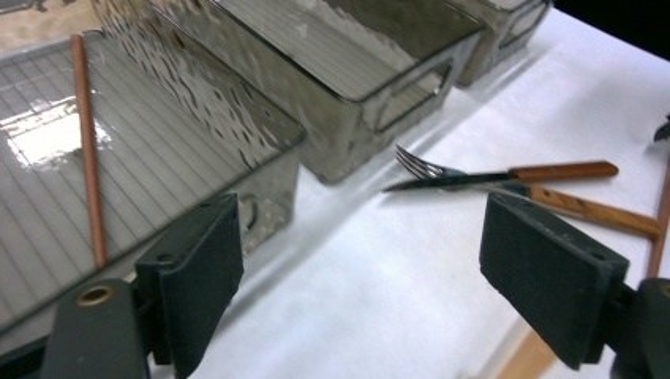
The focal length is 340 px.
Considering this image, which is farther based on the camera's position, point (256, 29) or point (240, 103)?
point (256, 29)

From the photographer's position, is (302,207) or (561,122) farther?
(561,122)

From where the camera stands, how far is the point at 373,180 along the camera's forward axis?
0.808ft

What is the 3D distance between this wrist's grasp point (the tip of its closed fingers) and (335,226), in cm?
10.9

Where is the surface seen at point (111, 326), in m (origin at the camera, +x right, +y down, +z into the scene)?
(-0.035, 0.022, 0.054)

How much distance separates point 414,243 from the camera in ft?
0.724

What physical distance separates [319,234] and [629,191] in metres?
0.260

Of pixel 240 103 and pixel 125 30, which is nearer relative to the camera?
pixel 240 103

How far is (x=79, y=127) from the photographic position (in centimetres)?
23.5

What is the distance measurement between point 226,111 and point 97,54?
0.163 metres

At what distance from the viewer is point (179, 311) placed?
0.212ft

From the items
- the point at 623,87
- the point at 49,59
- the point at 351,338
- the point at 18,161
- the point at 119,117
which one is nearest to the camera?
the point at 351,338

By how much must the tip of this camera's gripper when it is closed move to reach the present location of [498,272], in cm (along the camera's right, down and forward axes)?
(3.4, 1.6, -2.0)

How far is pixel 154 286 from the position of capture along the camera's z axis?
0.064 metres

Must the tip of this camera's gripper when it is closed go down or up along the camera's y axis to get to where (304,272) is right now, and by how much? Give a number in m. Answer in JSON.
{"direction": "down", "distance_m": 0.042}

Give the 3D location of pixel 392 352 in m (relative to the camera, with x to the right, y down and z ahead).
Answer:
(0.031, 0.087, 0.180)

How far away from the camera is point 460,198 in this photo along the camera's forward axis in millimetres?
249

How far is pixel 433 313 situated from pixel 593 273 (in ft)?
0.470

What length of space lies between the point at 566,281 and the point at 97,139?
269 mm

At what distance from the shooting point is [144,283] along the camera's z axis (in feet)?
0.212

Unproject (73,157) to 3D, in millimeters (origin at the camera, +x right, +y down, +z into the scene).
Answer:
(-169, -21, 220)

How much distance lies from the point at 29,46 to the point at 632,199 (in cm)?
50.3

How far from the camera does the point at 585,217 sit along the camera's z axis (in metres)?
0.244

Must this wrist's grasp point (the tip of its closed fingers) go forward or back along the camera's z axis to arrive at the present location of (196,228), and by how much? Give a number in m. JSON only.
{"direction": "back", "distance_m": 0.034}

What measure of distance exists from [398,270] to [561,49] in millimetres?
369

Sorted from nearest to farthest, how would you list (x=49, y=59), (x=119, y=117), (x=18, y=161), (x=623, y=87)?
(x=18, y=161) < (x=119, y=117) < (x=49, y=59) < (x=623, y=87)

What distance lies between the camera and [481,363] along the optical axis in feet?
0.599
